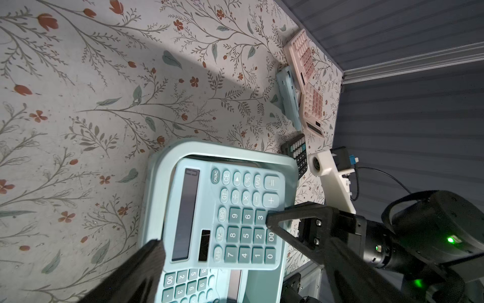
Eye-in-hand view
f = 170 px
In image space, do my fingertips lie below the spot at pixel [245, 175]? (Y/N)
Y
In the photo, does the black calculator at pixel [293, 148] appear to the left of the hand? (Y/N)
N
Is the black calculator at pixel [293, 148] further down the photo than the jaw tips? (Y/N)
N
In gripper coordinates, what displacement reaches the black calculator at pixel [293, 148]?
14.3 centimetres right, 11.7 centimetres down, 35.7 centimetres forward
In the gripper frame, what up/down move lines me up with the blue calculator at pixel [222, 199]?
4.9 centimetres down
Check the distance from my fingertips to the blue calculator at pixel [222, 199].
10.6 centimetres
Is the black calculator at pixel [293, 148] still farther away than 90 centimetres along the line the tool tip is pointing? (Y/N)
N
